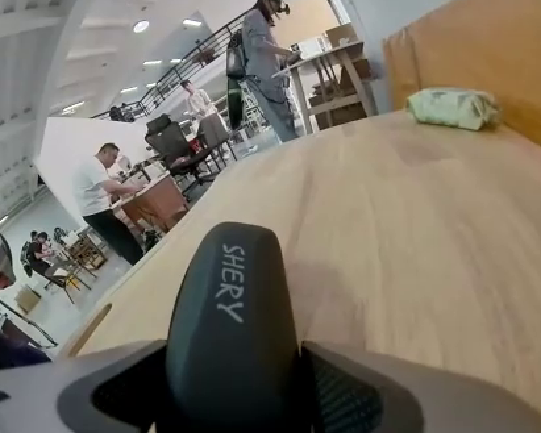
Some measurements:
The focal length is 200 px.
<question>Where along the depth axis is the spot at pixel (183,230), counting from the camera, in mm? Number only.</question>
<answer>396</answer>
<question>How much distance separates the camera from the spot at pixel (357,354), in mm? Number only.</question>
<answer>79</answer>
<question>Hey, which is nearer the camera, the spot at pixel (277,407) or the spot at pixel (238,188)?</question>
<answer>spot at pixel (277,407)</answer>
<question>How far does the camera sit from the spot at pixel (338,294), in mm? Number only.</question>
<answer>156</answer>
